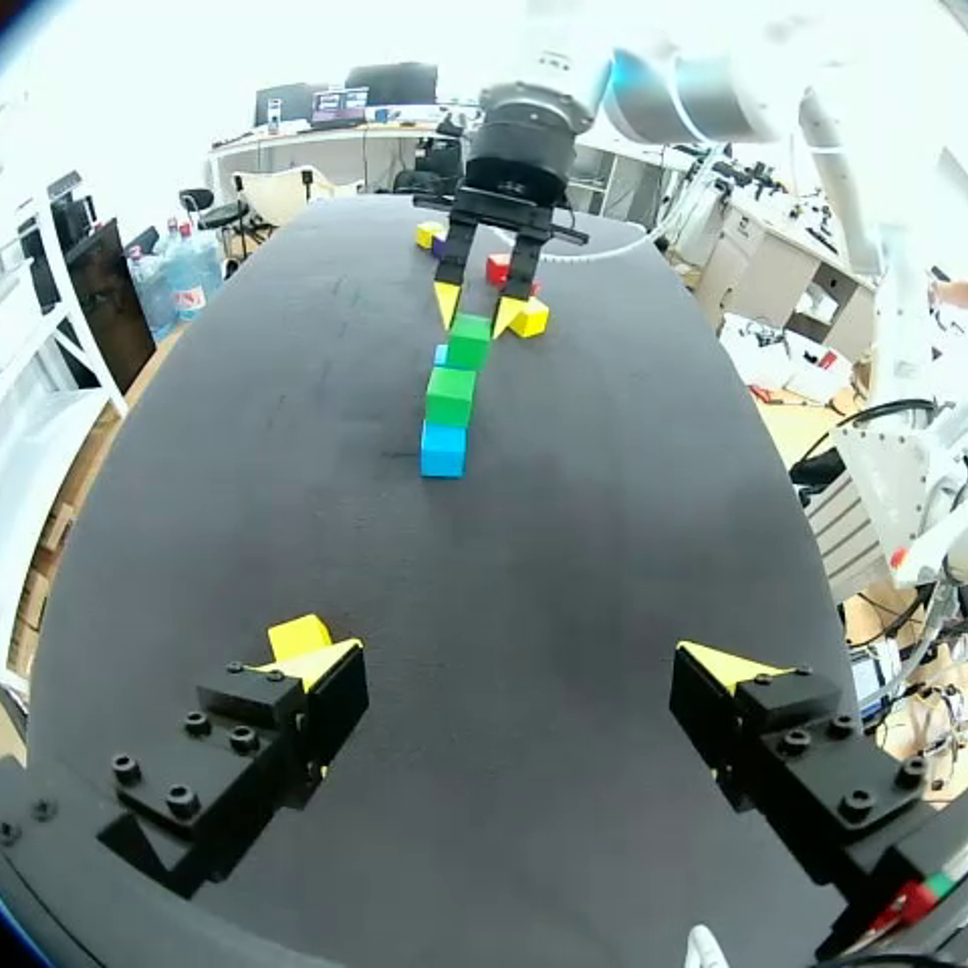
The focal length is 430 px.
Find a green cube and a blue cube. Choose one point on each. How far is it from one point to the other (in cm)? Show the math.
Green cube: pixel (450, 392), depth ≈ 27.8 cm
Blue cube: pixel (442, 454), depth ≈ 29.2 cm
Difference across the image ≈ 4.2 cm
Depth difference = 29.2 − 27.8 = 1.4 cm
Total distance = √(difference across the image² + depth difference²) = √(4.2² + 1.4²) = 4.4 cm
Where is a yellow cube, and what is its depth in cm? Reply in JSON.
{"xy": [299, 636], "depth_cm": 20.0}
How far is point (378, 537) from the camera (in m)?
0.27
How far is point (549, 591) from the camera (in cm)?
27.3
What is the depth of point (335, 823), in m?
0.17
